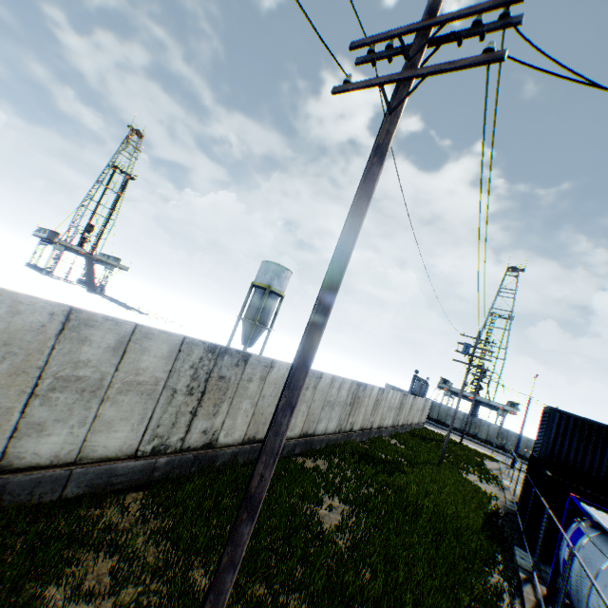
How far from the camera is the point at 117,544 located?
5.33m

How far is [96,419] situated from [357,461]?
39.7 feet

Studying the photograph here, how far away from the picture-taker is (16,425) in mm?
5094

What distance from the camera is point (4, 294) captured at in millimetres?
4617

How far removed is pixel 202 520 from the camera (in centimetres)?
677

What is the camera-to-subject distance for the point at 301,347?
3752 millimetres

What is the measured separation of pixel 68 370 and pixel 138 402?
1.67 meters

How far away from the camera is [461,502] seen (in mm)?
14445

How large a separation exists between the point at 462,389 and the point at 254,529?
18678mm

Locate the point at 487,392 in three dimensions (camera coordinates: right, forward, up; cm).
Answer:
(3655, 6044, -1766)

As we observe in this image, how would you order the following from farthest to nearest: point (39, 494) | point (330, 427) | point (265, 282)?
1. point (265, 282)
2. point (330, 427)
3. point (39, 494)

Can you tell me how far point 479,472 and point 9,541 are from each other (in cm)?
2728

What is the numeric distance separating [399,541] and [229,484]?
5.01 meters

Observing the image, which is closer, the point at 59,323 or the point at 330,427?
the point at 59,323

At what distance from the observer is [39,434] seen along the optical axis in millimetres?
5383

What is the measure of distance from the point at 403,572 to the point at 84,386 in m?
8.00

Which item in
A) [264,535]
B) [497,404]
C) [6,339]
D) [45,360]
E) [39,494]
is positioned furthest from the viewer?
[497,404]

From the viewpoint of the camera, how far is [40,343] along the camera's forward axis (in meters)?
5.11

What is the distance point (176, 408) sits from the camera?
759cm

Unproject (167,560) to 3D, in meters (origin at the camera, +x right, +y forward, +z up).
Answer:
(-2.26, 5.04, -4.26)

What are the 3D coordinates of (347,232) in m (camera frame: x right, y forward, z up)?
(0.56, 3.91, 0.92)

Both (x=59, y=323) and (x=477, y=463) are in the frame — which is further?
(x=477, y=463)

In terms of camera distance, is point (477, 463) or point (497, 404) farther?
point (497, 404)
